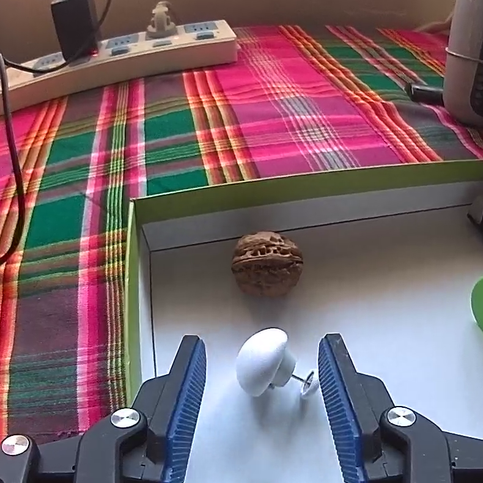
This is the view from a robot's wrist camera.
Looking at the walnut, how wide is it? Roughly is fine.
3 centimetres

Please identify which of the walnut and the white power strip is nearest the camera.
the walnut

